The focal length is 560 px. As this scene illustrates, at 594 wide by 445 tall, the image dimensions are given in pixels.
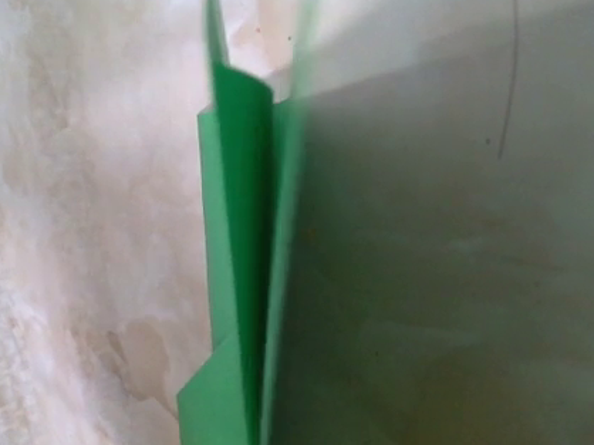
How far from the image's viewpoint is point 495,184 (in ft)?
0.23

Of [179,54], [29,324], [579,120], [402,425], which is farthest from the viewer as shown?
[29,324]

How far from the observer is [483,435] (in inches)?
2.99

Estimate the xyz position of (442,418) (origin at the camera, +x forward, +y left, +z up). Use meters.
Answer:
(0.081, -0.021, -0.029)

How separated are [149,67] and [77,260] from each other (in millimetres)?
81

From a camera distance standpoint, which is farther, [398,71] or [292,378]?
[292,378]

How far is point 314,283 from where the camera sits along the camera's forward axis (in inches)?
3.79

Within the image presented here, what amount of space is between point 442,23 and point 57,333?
189 millimetres

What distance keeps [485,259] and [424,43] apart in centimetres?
2.9

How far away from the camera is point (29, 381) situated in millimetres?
256

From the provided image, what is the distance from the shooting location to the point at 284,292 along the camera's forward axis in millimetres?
102

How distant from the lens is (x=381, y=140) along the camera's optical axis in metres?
0.08

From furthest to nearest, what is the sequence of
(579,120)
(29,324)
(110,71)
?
(29,324) > (110,71) > (579,120)

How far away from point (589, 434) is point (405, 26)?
55mm

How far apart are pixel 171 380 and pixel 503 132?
10.7cm

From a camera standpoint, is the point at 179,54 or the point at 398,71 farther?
the point at 179,54

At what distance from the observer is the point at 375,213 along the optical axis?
8.4 cm

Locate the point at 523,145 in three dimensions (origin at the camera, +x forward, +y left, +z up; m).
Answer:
(0.067, -0.026, 0.009)

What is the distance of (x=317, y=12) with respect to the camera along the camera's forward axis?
0.09m

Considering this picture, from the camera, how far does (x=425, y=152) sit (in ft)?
0.25

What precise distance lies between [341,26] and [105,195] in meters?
0.09

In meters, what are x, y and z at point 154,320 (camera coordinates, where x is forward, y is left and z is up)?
(0.144, 0.038, -0.026)

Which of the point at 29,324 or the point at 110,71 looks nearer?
the point at 110,71
